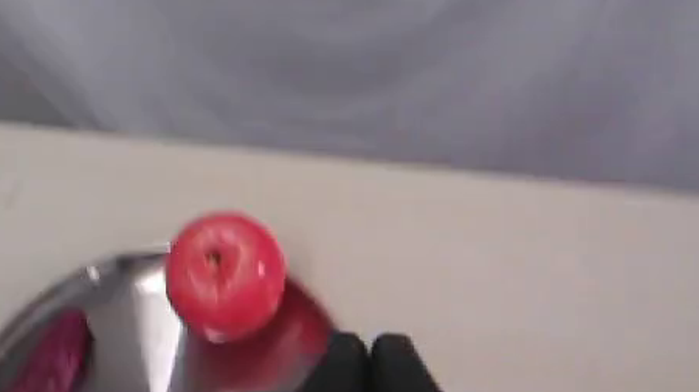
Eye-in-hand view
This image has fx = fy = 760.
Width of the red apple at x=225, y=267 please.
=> ~8.0 centimetres
